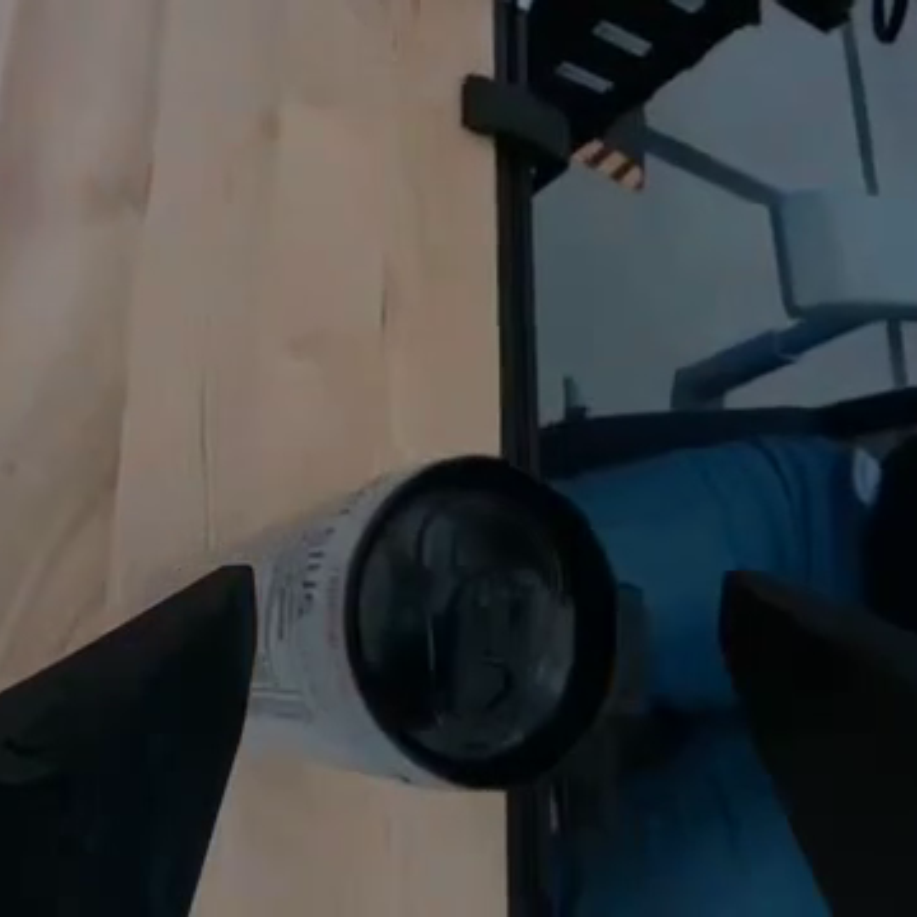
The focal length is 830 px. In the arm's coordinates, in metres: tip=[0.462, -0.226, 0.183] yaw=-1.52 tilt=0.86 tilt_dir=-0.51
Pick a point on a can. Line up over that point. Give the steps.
Can: at (431, 625)
Where the gripper would land: (398, 638)
Gap right in the picture ≈ 0.007 m
Gap up in the picture ≈ 0.003 m
Picture right, in the arm's axes = (cos(yaw), sin(yaw)) = (cos(-1.52), sin(-1.52)) = (0.051, -0.999)
Picture up, in the arm's axes = (-sin(yaw), cos(yaw)) = (0.999, 0.051)
Move = gap right * picture right + gap up * picture up = 0.007 * (0.051, -0.999) + 0.003 * (0.999, 0.051) = (0.003, -0.007) m
Goal = tip + move = (0.462, -0.226) + (0.003, -0.007) = (0.465, -0.233) m
Length of the move = sqrt(0.003^2 + (-0.007)^2) = 0.008 m
Lined up before moving (within 0.02 m)? 0.008 < 0.02, so yes
